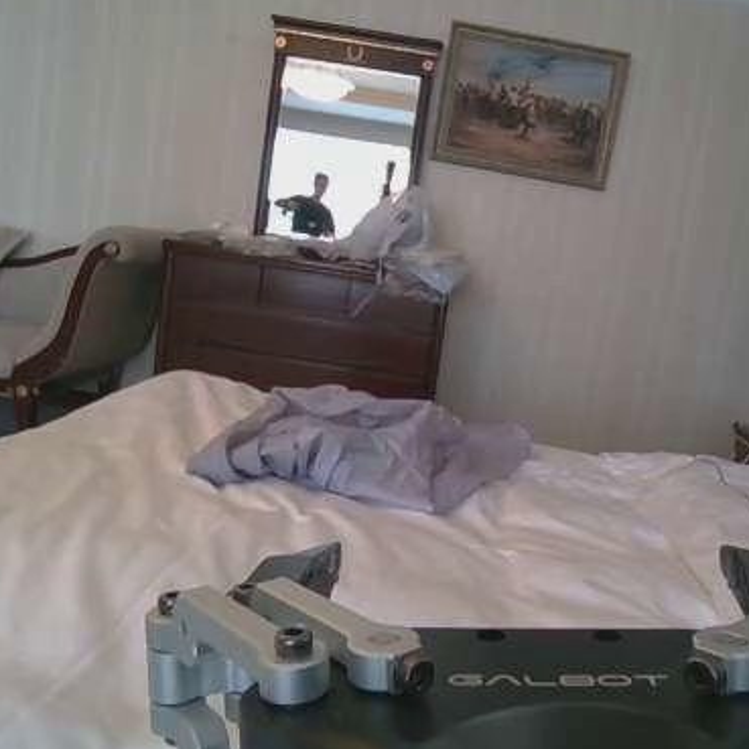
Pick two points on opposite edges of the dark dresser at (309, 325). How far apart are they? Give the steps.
True size ≈ 112.8 cm
Edge pixels: (163, 306), (441, 342)
Apparent size = √((441 − 163)² + (342 − 306)²) = 280 px
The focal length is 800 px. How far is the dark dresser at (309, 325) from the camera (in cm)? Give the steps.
Distance from the camera = focal length × true size ÷ apparent size = 800 × 112.8 ÷ 280 = 322.3 cm
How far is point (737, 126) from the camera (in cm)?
356.8
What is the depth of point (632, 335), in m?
3.712
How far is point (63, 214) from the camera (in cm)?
361.0
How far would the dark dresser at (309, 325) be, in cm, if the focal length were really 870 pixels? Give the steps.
Distance from the camera = focal length × true size ÷ apparent size = 870 × 112.8 ÷ 280 = 350.5 cm
